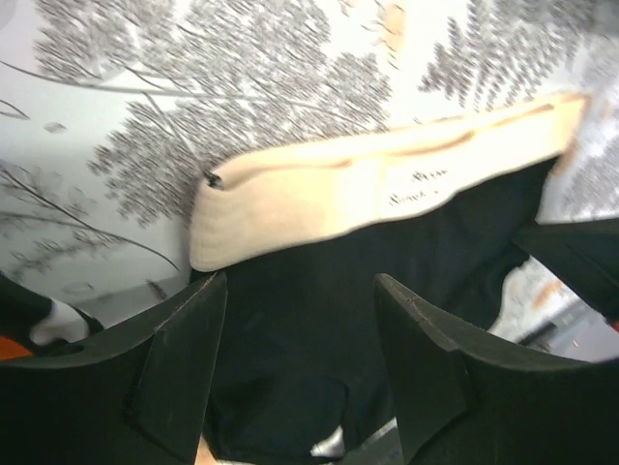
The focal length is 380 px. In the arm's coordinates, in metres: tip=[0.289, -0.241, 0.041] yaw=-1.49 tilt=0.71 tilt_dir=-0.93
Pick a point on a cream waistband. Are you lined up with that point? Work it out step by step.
Cream waistband: at (300, 194)
Spot straight below the gripper: (268, 256)
Offset right in the image ≈ 0.011 m
Offset up in the image ≈ 0.029 m
Image right, in the arm's axes = (cos(yaw), sin(yaw)) = (cos(-1.49), sin(-1.49)) = (0.081, -0.997)
Image up, in the arm's axes = (-sin(yaw), cos(yaw)) = (0.997, 0.081)
Move = offset right * image right + offset up * image up = 0.011 * (0.081, -0.997) + 0.029 * (0.997, 0.081) = (0.030, -0.009) m
Goal = tip + move = (0.289, -0.241) + (0.030, -0.009) = (0.319, -0.250) m
Distance to move = sqrt(0.030^2 + (-0.009)^2) = 0.031 m
Lined up (within 0.02 m)? 0.031 >= 0.02, so no
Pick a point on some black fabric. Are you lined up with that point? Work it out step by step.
Black fabric: at (300, 370)
Spot straight below the gripper: (268, 256)
Offset right in the image ≈ 0.016 m
Offset up in the image ≈ -0.081 m
Image right, in the arm's axes = (cos(yaw), sin(yaw)) = (cos(-1.49), sin(-1.49)) = (0.081, -0.997)
Image up, in the arm's axes = (-sin(yaw), cos(yaw)) = (0.997, 0.081)
Move = offset right * image right + offset up * image up = 0.016 * (0.081, -0.997) + (-0.081) * (0.997, 0.081) = (-0.079, -0.023) m
Goal = tip + move = (0.289, -0.241) + (-0.079, -0.023) = (0.210, -0.264) m
Distance to move = sqrt((-0.079)^2 + (-0.023)^2) = 0.082 m
Lined up (within 0.02 m)? 0.082 >= 0.02, so no
